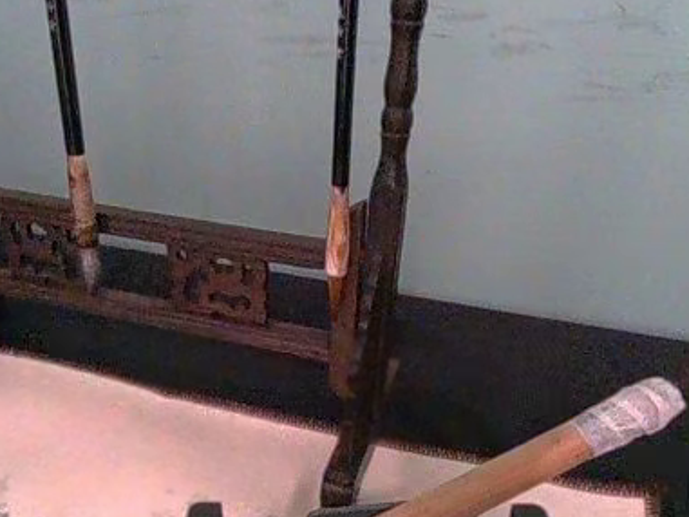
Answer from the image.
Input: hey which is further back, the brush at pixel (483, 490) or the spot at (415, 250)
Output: spot at (415, 250)
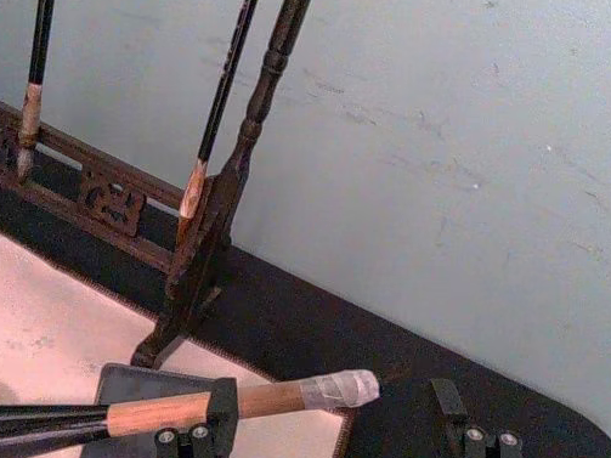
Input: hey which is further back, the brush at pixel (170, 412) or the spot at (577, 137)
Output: spot at (577, 137)
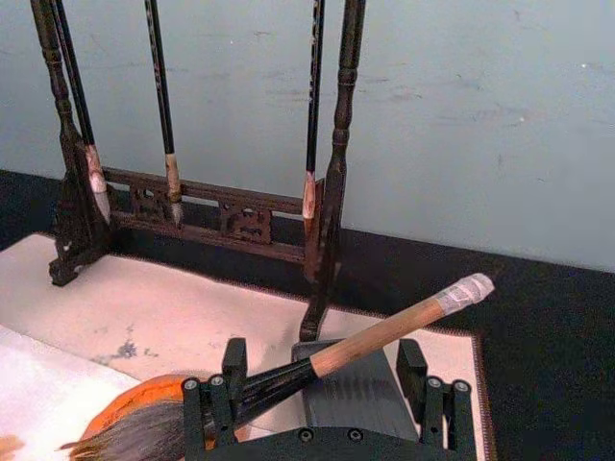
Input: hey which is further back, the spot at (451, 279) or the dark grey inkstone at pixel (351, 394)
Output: spot at (451, 279)
